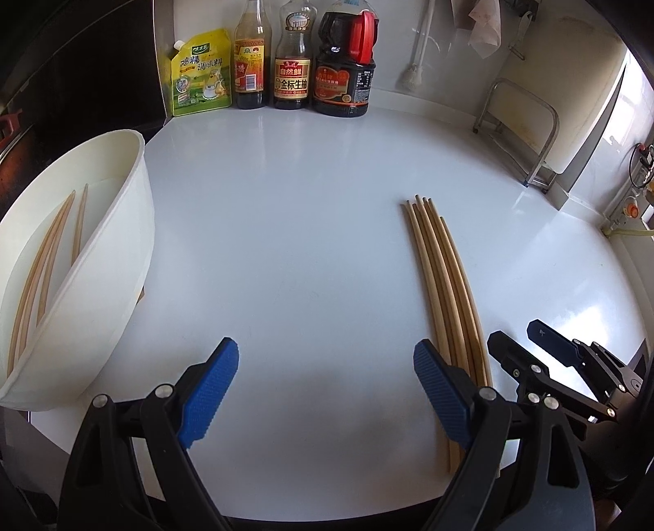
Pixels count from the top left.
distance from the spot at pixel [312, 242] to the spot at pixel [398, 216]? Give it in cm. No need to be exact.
9 centimetres
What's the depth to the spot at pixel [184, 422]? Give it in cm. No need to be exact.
6 centimetres
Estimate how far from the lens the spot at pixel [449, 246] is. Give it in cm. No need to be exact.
20 centimetres
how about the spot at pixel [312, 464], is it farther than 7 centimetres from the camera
Yes
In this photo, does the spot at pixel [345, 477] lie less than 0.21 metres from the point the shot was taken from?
Yes
